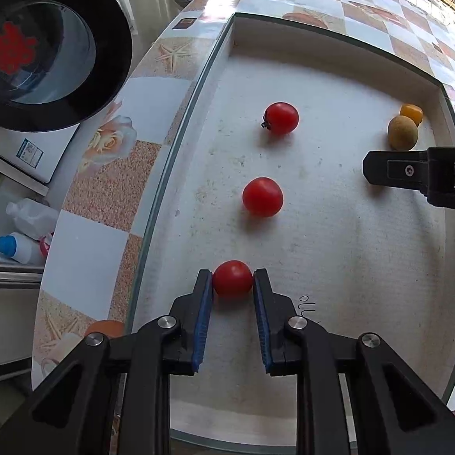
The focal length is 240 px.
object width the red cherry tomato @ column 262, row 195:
22 millimetres.
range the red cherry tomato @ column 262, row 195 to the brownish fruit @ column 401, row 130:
115 millimetres.
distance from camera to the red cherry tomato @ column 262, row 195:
124 millimetres.
